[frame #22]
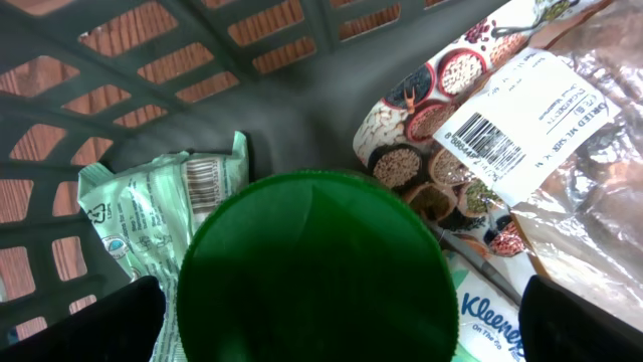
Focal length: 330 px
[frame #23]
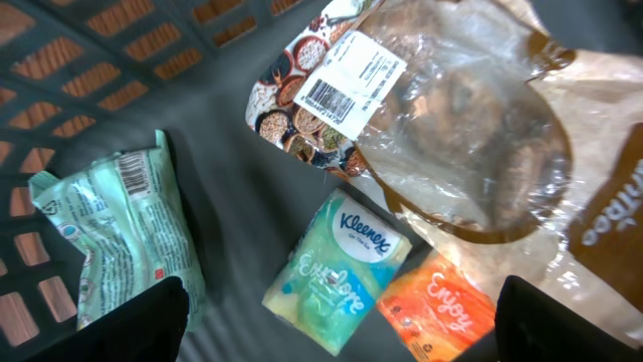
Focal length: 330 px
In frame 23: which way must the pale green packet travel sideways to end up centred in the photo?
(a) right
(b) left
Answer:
a
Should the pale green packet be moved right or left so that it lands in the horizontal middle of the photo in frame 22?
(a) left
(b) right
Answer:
b
